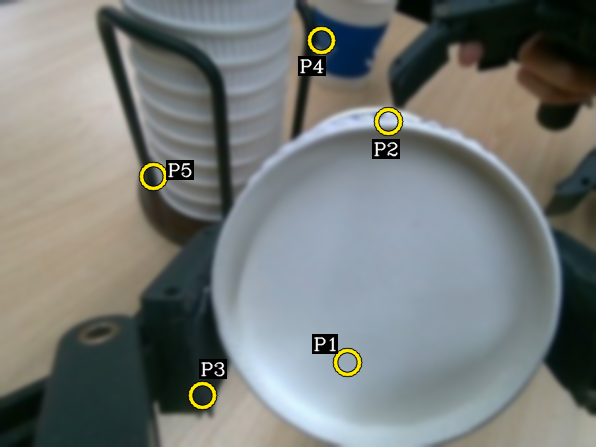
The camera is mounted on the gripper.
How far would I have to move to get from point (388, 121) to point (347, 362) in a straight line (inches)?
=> 1.8 inches
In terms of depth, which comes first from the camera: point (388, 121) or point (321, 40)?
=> point (388, 121)
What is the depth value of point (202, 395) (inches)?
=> 2.9 inches
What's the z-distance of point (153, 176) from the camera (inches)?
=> 10.4 inches
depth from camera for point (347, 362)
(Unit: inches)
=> 3.0 inches
